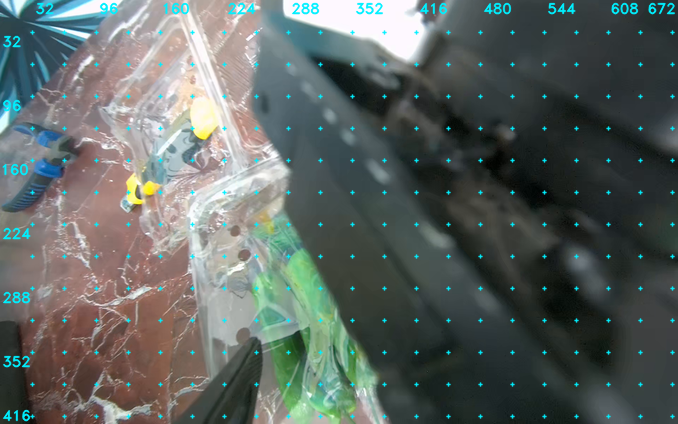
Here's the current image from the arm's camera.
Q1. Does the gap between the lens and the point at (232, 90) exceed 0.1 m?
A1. yes

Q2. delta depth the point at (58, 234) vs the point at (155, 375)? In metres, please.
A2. 0.079

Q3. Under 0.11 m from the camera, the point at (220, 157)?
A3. no

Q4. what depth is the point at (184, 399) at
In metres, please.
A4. 0.214

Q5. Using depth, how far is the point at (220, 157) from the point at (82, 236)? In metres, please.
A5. 0.219

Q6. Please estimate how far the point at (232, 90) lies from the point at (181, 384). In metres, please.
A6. 0.269

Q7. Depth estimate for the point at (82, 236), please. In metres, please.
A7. 0.291

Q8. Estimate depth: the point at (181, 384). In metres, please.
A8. 0.217

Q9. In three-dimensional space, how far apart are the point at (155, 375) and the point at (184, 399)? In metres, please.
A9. 0.041

